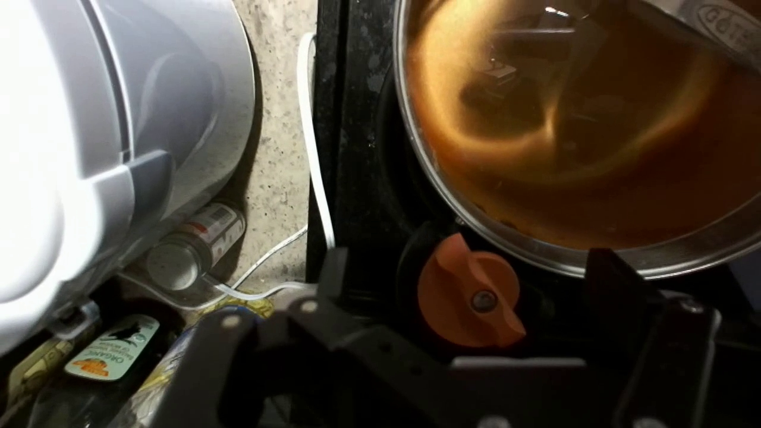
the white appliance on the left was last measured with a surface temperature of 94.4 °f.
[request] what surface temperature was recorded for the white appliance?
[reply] 94.4 °f
[request] 2 centimetres: is the object at (457,296) wider than that? Return a boolean.
[reply] true
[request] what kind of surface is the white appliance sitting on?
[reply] it's on a speckled beige countertop.
[request] What's the depth of the object at (564,196) in this frame in cm?
[reply] 33.5 centimetres
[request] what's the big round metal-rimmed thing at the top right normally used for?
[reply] cooking food
[request] How far is the object at (457,296) from me, looking through this camera in cm?
[reply] 21.6 centimetres
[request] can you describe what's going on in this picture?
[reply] it's a close look down at a kitchen area, with a shiny round metal-rimmed pan or lid on the right and a white appliance on the left. a white cord runs between them, and some bottles and a small jar are tucked in at the lower left. black gripper parts and a round orange piece with a screw in it show up near the bottom.
